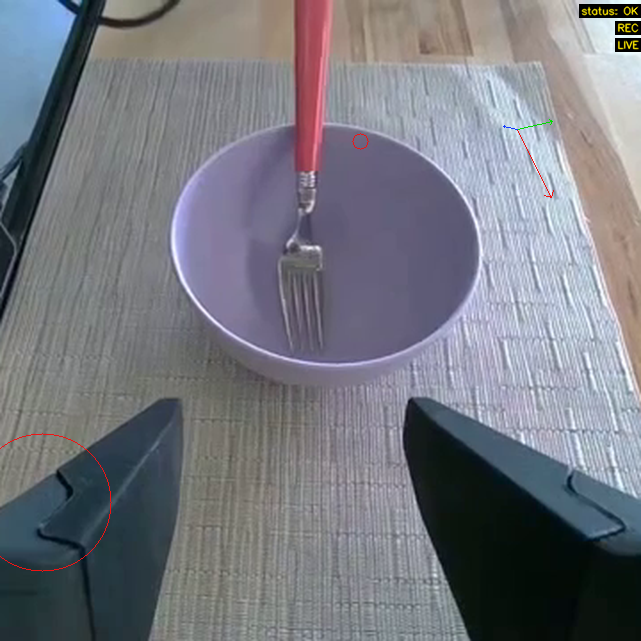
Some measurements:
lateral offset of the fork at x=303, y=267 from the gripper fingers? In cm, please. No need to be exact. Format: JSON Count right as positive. {"right_cm": 2}
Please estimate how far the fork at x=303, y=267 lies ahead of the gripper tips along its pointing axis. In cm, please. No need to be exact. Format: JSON {"answer_cm": 21}
